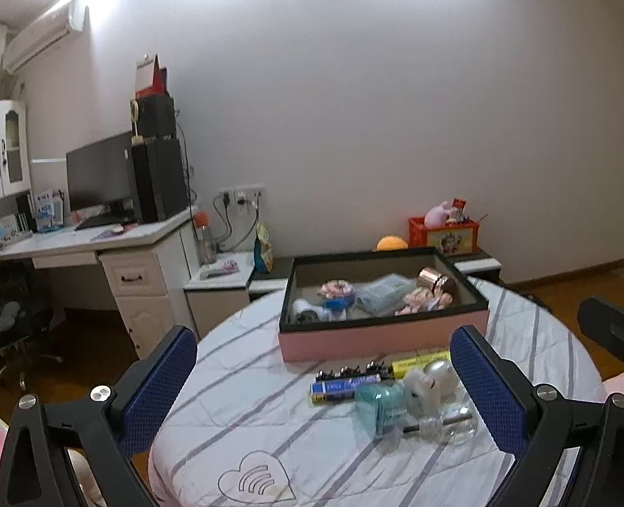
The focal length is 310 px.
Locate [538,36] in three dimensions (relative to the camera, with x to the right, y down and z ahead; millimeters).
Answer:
(1429, -1351, 1152)

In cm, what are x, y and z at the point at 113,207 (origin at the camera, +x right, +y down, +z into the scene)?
(-110.6, -24.3, 143.1)

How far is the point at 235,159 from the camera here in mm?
1465

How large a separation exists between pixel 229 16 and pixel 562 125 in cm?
209.4

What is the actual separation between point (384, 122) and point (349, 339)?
1.32m

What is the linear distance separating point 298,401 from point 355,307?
21.0 cm

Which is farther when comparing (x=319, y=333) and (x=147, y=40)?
(x=147, y=40)

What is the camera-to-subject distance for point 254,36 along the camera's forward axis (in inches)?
49.33

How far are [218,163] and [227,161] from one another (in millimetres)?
50

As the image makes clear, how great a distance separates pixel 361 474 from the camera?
214mm

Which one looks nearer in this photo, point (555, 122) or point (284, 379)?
point (284, 379)

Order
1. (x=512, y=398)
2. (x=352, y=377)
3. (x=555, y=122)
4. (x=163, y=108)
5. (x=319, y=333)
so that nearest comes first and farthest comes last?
(x=512, y=398), (x=352, y=377), (x=319, y=333), (x=163, y=108), (x=555, y=122)

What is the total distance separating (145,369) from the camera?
77mm

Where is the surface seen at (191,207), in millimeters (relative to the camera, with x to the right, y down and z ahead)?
(-621, -230, 1477)

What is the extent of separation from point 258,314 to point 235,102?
49.40 inches

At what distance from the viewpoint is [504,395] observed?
0.07m

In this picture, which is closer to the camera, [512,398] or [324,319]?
[512,398]

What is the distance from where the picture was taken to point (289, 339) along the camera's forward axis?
37.2 centimetres

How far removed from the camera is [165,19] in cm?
119.2

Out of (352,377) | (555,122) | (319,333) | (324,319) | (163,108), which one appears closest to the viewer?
(352,377)

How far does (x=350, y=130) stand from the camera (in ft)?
4.65

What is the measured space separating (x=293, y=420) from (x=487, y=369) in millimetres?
260

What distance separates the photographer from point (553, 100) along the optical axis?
129.3 centimetres
